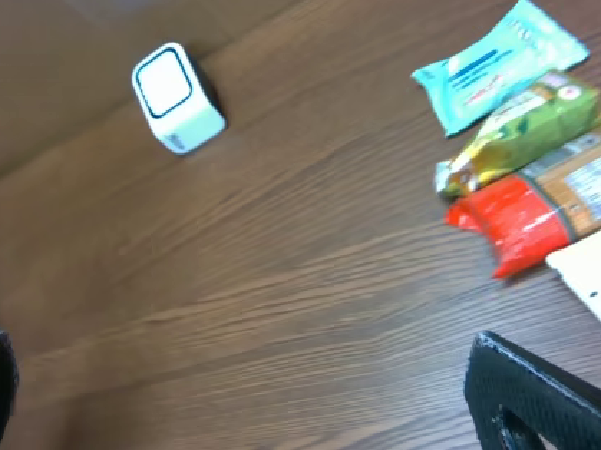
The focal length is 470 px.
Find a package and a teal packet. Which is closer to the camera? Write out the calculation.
Package: pixel (552, 112), depth ≈ 37.4 cm
Teal packet: pixel (527, 48), depth ≈ 43.4 cm
Depths: 37.4 < 43.4
Closer to the camera: package
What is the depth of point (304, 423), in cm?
43.5
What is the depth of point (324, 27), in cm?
61.2
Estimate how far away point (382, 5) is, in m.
0.576
